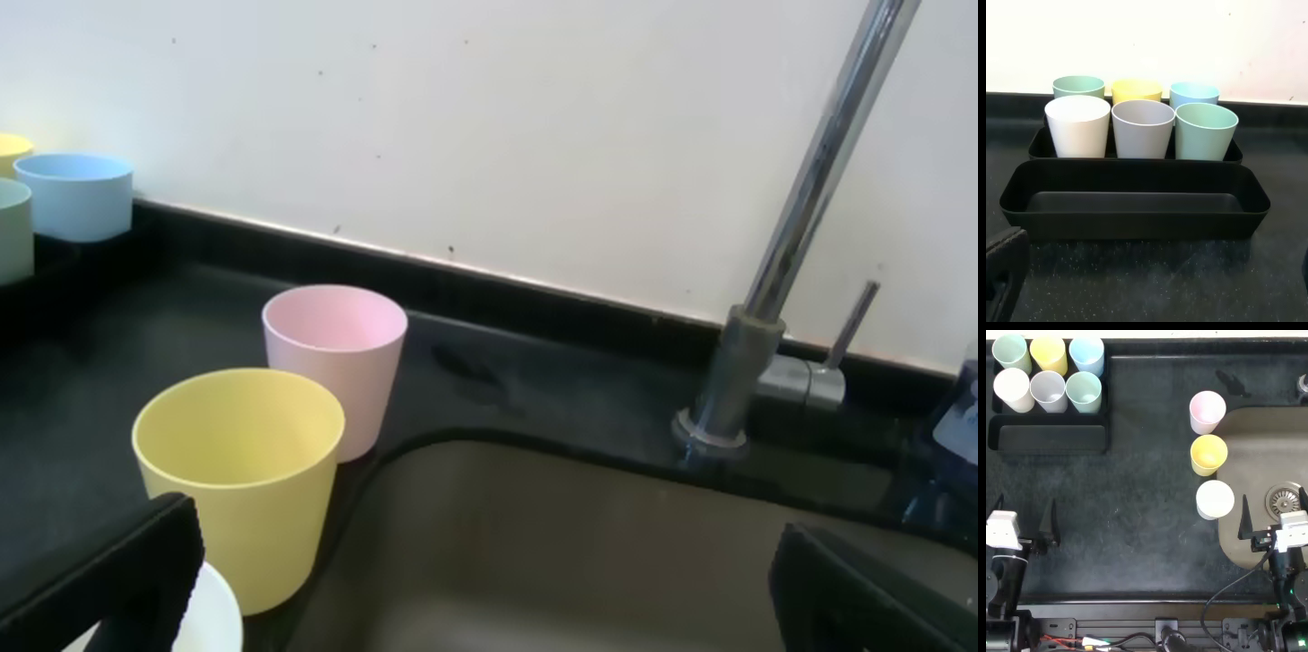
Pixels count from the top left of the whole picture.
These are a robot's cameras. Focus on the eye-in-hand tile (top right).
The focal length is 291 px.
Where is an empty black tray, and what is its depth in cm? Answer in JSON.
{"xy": [1133, 199], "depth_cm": 34.6}
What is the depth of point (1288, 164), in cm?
45.7
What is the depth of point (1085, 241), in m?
0.291
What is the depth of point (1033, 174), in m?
0.320
